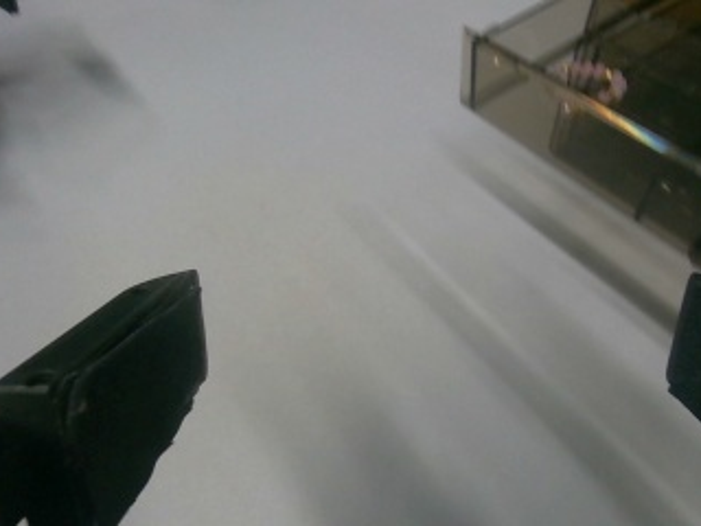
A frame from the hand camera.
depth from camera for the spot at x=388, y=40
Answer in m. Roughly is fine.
Approximately 0.34 m
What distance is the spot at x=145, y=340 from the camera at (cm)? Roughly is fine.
Approximately 7 cm
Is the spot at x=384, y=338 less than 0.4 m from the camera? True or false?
True
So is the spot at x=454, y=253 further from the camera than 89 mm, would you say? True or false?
True
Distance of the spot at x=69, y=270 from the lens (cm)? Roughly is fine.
Approximately 25 cm
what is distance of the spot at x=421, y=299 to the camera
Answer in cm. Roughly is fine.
Approximately 21 cm
